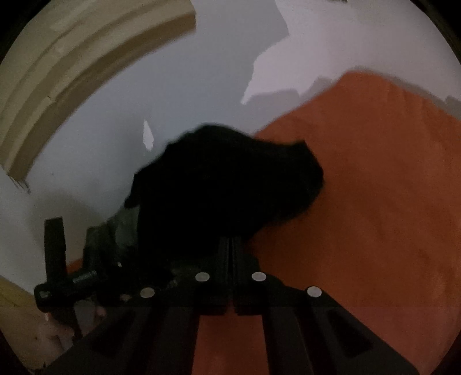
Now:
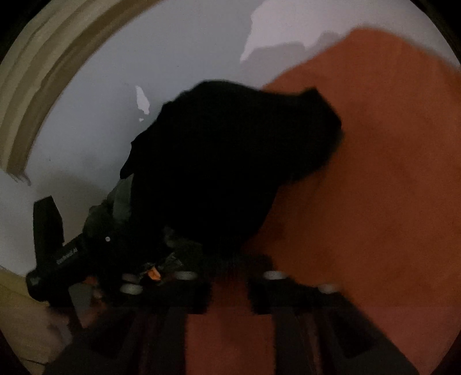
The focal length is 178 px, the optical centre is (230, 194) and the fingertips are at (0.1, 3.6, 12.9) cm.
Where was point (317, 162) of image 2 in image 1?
[301, 206]
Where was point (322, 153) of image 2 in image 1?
[305, 199]
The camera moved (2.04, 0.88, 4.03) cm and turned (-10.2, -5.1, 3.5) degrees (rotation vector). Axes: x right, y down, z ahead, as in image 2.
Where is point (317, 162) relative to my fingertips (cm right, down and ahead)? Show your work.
Match in image 1: (301, 206)
Lens distortion: too large to triangulate
Depth ≈ 19.9 cm
Right of the camera ≈ 10.9 cm
Down from the camera ≈ -4.0 cm
Offset = (right, down, depth) - fingertips = (10.9, -4.0, 19.9) - (0.1, 3.6, 12.9) = (10.8, -7.6, 7.0) cm
If I closed now, would that point be between the fingertips? no
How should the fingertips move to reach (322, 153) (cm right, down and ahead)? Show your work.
Match in image 1: (305, 199)
Lens distortion: too large to triangulate
Depth ≈ 19.6 cm
Right of the camera ≈ 11.5 cm
Down from the camera ≈ -5.1 cm
Offset = (right, down, depth) - fingertips = (11.5, -5.1, 19.6) - (0.1, 3.6, 12.9) = (11.4, -8.7, 6.7) cm
If I closed now, would that point be between the fingertips? no
